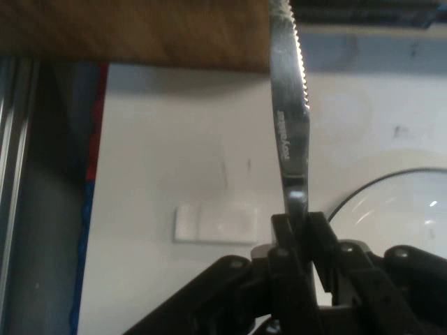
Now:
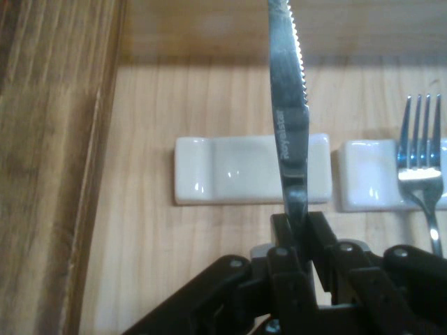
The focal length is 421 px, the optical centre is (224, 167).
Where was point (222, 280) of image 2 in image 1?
on the gripper
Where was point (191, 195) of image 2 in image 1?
out of view
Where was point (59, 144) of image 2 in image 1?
out of view
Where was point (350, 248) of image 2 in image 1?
on the gripper
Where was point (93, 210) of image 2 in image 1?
out of view
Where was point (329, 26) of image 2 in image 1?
out of view
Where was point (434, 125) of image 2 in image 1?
out of view
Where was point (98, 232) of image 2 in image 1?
out of view
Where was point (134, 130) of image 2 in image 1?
out of view
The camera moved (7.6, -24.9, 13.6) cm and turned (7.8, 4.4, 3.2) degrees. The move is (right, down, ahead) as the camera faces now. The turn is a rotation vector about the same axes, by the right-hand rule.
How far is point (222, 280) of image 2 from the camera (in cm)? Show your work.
Match in image 1: it moves with the camera, so can't triangulate
Depth by eye ~ 12.3 cm
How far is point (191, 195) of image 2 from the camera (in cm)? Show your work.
Match in image 1: out of view, so can't triangulate
Depth by eye ~ 27.6 cm
